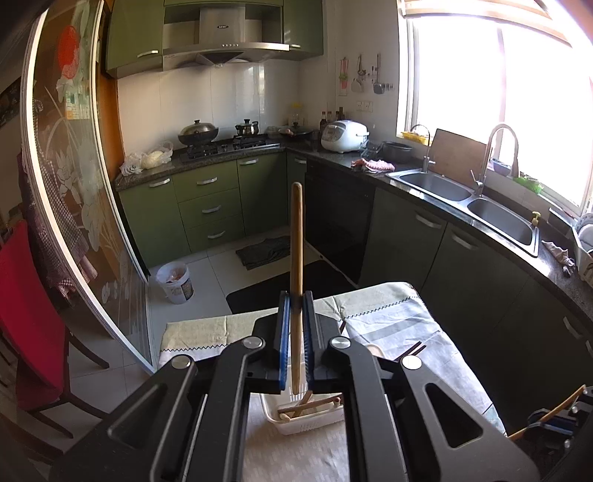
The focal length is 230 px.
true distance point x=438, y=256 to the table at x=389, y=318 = 54.0 cm
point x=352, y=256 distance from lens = 136.6 cm
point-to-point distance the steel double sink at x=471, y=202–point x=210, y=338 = 111.7 cm
